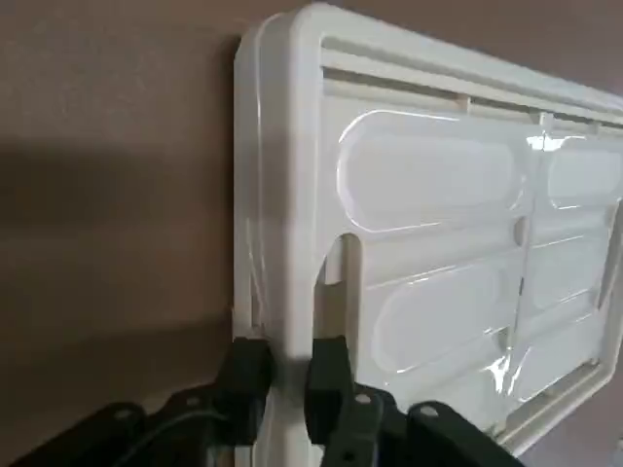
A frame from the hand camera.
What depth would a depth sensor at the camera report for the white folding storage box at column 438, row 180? 20.0 cm
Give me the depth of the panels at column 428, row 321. 22.4 cm
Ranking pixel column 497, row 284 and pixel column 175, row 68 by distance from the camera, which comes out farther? pixel column 497, row 284
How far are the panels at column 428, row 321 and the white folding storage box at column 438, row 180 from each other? 8.4 cm
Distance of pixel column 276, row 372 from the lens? 13.6 cm
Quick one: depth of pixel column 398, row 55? 14.7 cm
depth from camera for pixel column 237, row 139 16.2 cm
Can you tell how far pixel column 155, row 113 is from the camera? 14.9 cm
